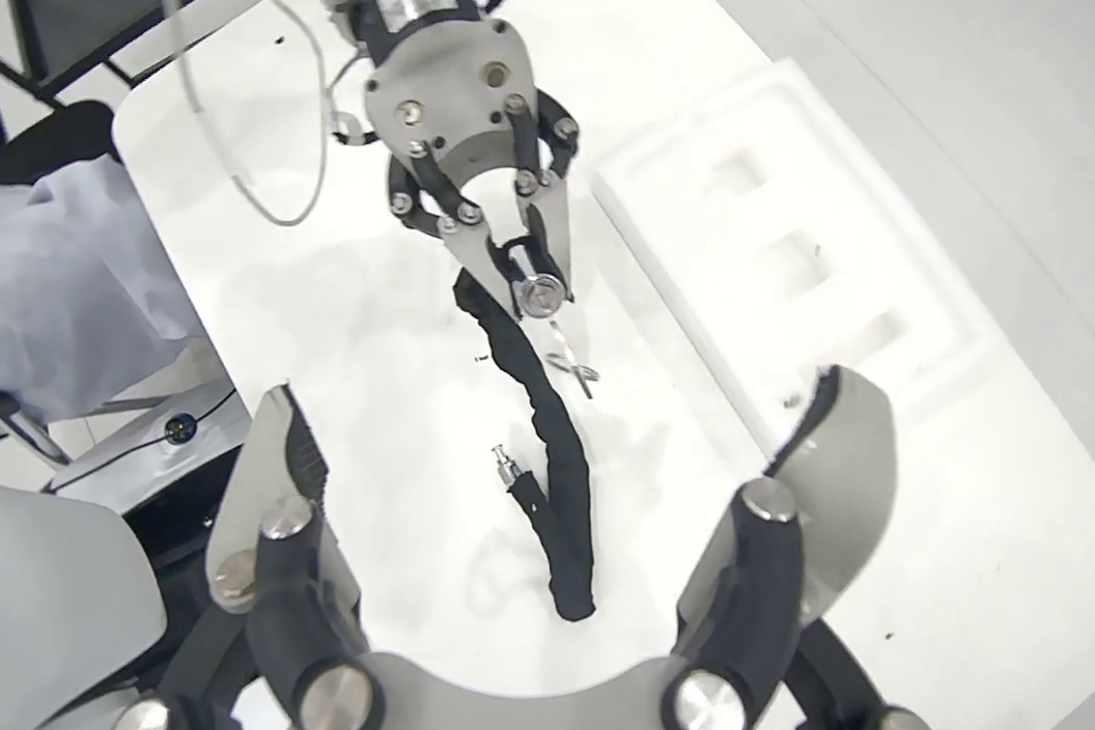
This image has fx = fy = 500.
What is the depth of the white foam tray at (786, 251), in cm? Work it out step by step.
Real span ≈ 22.1 cm
Edge pixels: (690, 336), (903, 195)
Span in pixels = √((903 − 690)² + (336 − 195)²) = 255 px
Distance from the camera = focal length × real span / span in pixels = 500 × 22.1 / 255 = 43.3 cm
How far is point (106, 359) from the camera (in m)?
0.558
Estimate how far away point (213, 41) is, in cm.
51.6
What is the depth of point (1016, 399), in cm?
40.5
